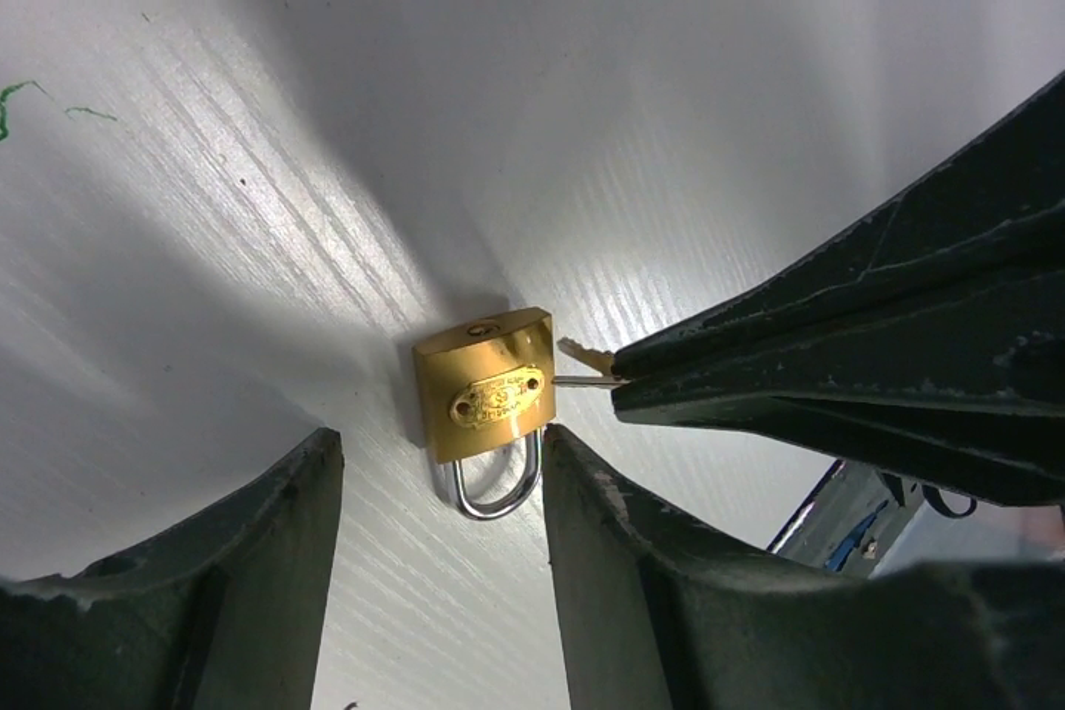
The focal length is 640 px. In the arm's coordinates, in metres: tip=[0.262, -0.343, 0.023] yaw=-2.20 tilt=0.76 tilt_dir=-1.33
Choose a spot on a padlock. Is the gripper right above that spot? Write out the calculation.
Padlock: at (487, 361)
Where the gripper would land: (421, 423)
Gap right in the image ≈ 0.015 m
Gap up in the image ≈ 0.015 m
Image right, in the arm's axes = (cos(yaw), sin(yaw)) = (cos(-2.20), sin(-2.20)) = (-0.589, -0.808)
Image up, in the arm's axes = (-sin(yaw), cos(yaw)) = (0.808, -0.589)
Move = gap right × image right + gap up × image up = 0.015 × (-0.589, -0.808) + 0.015 × (0.808, -0.589) = (0.003, -0.021) m
New position = tip + move = (0.262, -0.343) + (0.003, -0.021) = (0.265, -0.364) m
Length of the move = √(0.003² + (-0.021)²) = 0.021 m
Lined up (within 0.02 m)? 0.021 ≥ 0.02, so no
